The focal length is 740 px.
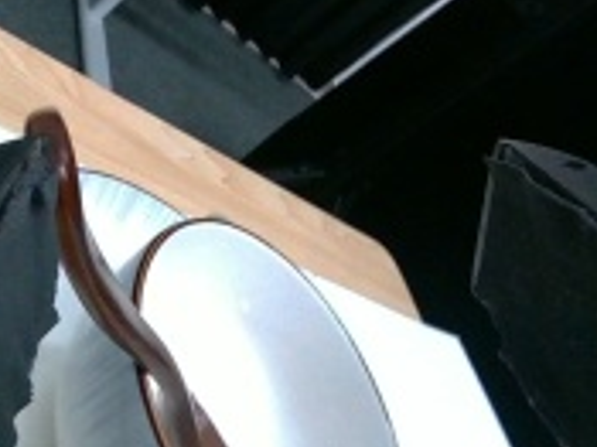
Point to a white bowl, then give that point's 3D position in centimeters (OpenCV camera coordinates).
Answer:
[281,411], at (-0.7, 6.3, 25.6)

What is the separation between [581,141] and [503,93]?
0.167 meters

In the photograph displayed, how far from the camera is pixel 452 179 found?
4.936 feet

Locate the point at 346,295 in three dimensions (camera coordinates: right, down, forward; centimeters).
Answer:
(2.9, 4.5, 49.0)

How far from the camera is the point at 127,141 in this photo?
1.322 ft

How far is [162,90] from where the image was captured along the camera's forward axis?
1.869 metres

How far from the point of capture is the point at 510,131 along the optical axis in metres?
1.455

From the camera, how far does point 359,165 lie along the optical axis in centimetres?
151.4

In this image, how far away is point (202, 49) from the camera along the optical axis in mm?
2259

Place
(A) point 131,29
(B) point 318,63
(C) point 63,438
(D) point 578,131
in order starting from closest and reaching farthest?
(C) point 63,438
(D) point 578,131
(A) point 131,29
(B) point 318,63

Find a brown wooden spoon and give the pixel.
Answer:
[138,325]

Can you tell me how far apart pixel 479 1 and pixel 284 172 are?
515 mm

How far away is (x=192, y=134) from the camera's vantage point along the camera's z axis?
187.2cm

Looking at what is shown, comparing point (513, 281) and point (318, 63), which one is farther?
point (318, 63)

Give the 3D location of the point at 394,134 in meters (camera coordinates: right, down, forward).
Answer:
(0.183, -0.177, 1.486)

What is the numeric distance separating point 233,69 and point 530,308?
7.639ft

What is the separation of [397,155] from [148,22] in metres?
0.933

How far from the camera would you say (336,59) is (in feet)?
8.800

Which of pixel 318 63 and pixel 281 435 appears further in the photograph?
pixel 318 63
